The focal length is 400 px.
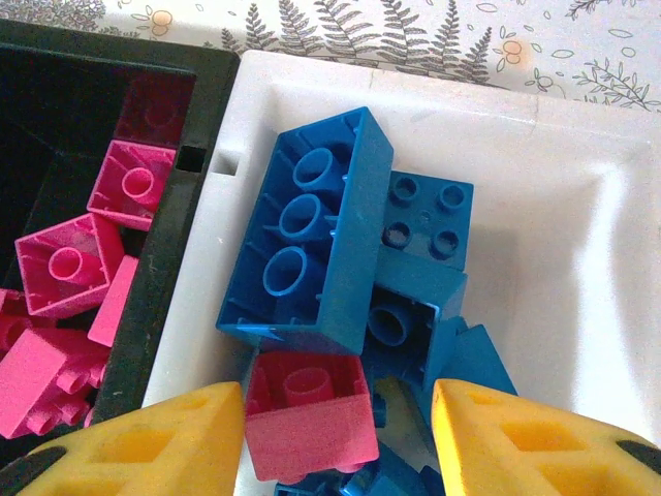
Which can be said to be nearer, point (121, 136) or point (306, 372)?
point (306, 372)

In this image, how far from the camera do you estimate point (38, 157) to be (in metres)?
0.176

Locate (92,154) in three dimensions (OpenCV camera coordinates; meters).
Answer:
(-0.110, -0.042, 0.182)

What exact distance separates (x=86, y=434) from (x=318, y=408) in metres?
0.052

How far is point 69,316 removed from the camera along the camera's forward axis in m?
0.164

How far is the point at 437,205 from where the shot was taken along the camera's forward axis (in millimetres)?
134

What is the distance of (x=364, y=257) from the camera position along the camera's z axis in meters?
0.103

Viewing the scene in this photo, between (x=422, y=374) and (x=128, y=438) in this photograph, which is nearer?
(x=128, y=438)

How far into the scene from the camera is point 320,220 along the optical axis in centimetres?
10.1

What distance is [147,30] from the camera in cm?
21.1

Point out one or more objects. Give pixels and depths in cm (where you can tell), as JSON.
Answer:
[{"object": "black tray", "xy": [103, 52], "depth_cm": 12.1}, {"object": "pink brick", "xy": [310, 412], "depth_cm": 10.2}, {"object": "blue bricks", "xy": [310, 226]}]

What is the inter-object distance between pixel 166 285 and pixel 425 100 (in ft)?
0.283

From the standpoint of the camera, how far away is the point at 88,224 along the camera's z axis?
6.03 inches

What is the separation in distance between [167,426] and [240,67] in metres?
0.097

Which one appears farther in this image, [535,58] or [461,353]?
[535,58]

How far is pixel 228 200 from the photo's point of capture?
0.346 ft

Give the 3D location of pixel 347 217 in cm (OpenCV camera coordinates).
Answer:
(0.3, -0.7, 9.8)

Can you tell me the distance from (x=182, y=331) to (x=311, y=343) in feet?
0.100
